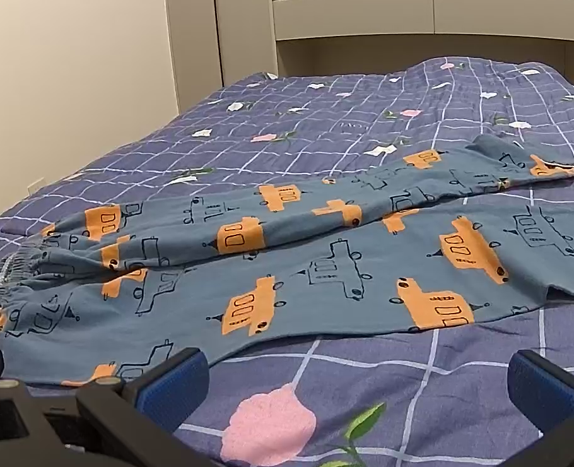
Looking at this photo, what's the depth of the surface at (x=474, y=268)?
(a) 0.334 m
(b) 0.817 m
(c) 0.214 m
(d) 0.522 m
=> (a)
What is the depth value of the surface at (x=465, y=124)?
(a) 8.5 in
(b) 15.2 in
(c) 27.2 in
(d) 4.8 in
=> (c)
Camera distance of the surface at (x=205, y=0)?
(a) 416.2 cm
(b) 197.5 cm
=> (b)
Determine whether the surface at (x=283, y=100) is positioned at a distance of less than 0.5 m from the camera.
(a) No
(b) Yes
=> (a)
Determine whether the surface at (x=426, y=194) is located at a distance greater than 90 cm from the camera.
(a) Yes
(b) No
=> (b)
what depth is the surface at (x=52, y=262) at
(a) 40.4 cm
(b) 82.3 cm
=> (a)
